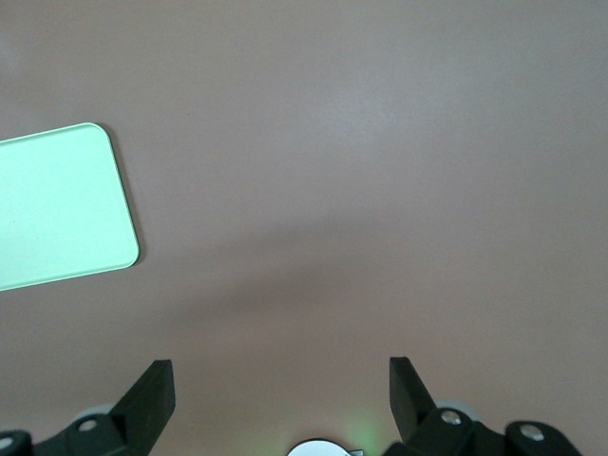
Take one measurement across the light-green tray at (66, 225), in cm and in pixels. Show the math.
True size ≈ 26.8 cm
Edge pixels: (44, 132), (70, 276)
Apparent size = sqrt((70 - 44)^2 + (276 - 132)^2) = 146 px
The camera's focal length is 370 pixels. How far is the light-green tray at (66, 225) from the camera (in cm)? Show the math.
Depth = focal length * true size / apparent size = 370 * 26.8 / 146 = 67.9 cm
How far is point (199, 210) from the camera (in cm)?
66.2
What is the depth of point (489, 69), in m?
0.59
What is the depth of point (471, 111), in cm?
60.5
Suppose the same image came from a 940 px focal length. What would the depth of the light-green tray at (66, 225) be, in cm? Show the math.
Depth = focal length * true size / apparent size = 940 * 26.8 / 146 = 172.5 cm
